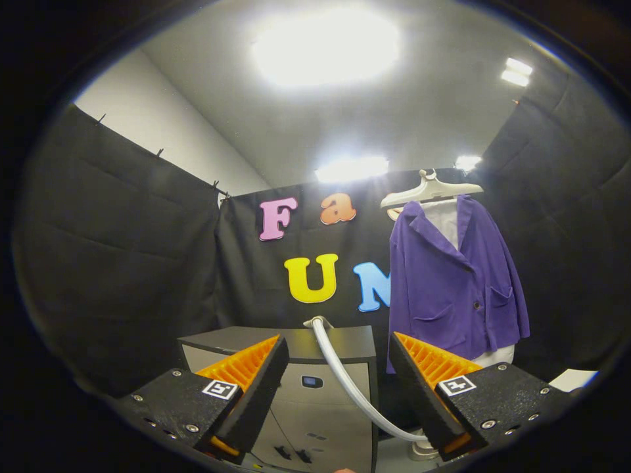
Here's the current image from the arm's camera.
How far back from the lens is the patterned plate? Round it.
I don't see the patterned plate anywhere in the frame.
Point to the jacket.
(454, 282)
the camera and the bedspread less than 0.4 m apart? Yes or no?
I can't find the bedspread in this picture.
